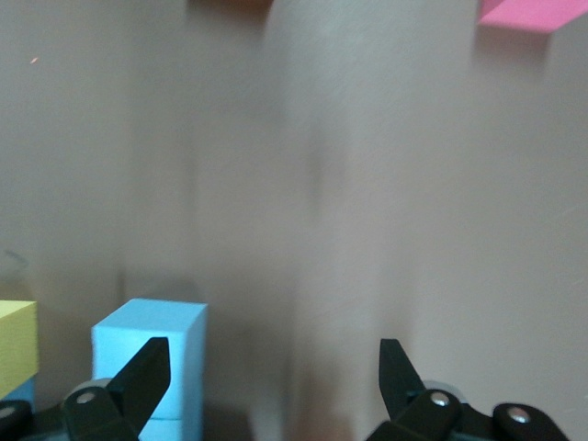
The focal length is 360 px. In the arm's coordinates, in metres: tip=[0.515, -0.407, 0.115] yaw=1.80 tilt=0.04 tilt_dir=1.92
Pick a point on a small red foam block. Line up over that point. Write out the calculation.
Small red foam block: pixel (536, 16)
Going straight down, the gripper lands at: (279, 288)
Error right in the picture ≈ 0.193 m
Error up in the picture ≈ 0.200 m
Picture right, in the arm's axes = (cos(yaw), sin(yaw)) = (cos(1.80), sin(1.80)) = (-0.227, 0.974)
Picture up, in the arm's axes = (-sin(yaw), cos(yaw)) = (-0.974, -0.227)
Move = error right × picture right + error up × picture up = 0.193 × (-0.227, 0.974) + 0.200 × (-0.974, -0.227) = (-0.239, 0.143) m
Goal = tip + move = (0.515, -0.407) + (-0.239, 0.143) = (0.276, -0.264) m
Distance to move = √((-0.239)² + 0.143²) = 0.279 m
Lined up before the move (within 0.02 m)? 0.279 ≥ 0.02, so no
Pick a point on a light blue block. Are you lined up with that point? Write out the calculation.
Light blue block: pixel (141, 319)
Going straight down, the gripper lands at: (279, 288)
Error right in the picture ≈ -0.094 m
Error up in the picture ≈ -0.007 m
Picture right, in the arm's axes = (cos(yaw), sin(yaw)) = (cos(1.80), sin(1.80)) = (-0.227, 0.974)
Picture up, in the arm's axes = (-sin(yaw), cos(yaw)) = (-0.974, -0.227)
Move = error right × picture right + error up × picture up = -0.094 × (-0.227, 0.974) + (-0.007) × (-0.974, -0.227) = (0.028, -0.090) m
Goal = tip + move = (0.515, -0.407) + (0.028, -0.090) = (0.543, -0.497) m
Distance to move = √(0.028² + (-0.090)²) = 0.094 m
Lined up (within 0.02 m)? 0.094 ≥ 0.02, so no
